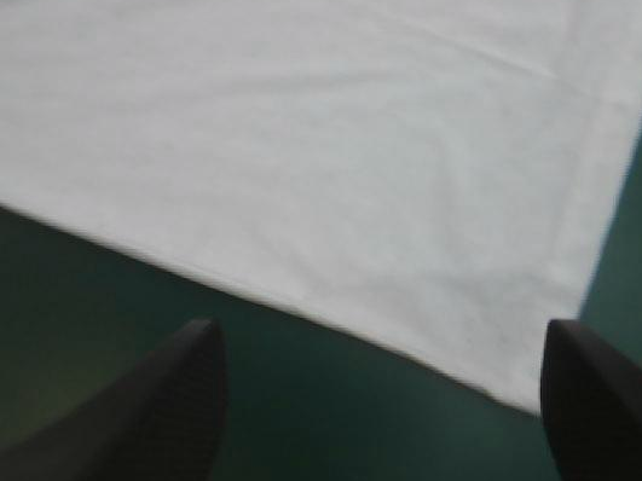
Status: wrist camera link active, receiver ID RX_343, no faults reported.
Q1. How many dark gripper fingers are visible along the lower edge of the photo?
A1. Two dark gripper fingers are visible.

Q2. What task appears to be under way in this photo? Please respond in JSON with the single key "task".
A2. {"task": "handling or folding a cloth"}

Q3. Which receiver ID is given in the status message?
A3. The receiver ID is RX_343.

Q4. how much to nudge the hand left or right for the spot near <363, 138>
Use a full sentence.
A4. Measured left/right from the fingertips, the spot near <363, 138> sits 0.9 centimetres to the left.

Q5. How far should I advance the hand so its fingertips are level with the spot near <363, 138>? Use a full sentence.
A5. The fingertips would draw even with the spot near <363, 138> after a forward move of 18.2 centimetres.

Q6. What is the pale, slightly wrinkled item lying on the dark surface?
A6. It appears to be a piece of white cloth.

